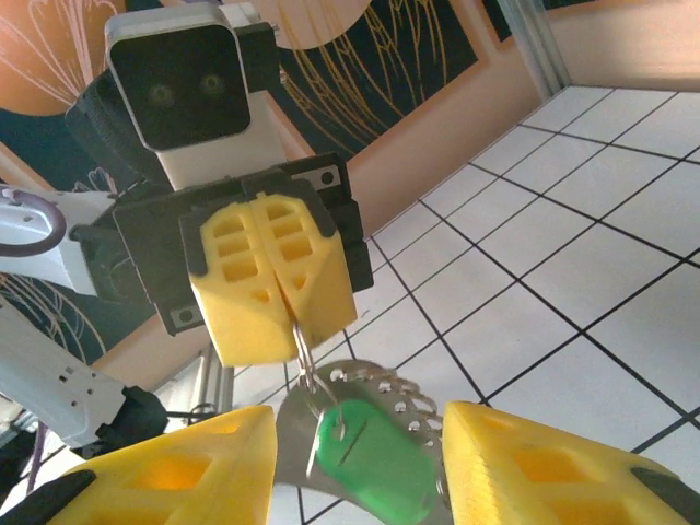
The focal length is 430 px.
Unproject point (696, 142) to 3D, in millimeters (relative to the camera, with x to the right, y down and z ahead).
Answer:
(352, -126, 435)

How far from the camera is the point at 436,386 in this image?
16.31 inches

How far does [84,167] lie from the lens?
2.141 feet

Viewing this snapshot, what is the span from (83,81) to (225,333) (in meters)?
0.651

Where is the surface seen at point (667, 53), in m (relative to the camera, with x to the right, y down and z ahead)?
(0.385, -0.259, 0.518)

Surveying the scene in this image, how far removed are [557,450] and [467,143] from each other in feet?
2.442

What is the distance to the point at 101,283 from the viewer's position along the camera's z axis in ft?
0.930

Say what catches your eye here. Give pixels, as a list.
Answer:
- keyring (377, 462)

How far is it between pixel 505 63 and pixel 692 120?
1.083 ft

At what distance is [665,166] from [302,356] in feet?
1.562

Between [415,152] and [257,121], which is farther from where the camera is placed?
[415,152]

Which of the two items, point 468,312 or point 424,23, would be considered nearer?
point 468,312

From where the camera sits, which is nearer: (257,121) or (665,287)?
(257,121)

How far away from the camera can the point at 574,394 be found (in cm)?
32.7

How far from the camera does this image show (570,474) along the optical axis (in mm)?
68

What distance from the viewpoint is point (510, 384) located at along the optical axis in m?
0.368

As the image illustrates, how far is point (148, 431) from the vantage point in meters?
0.480

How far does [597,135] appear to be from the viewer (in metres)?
0.546
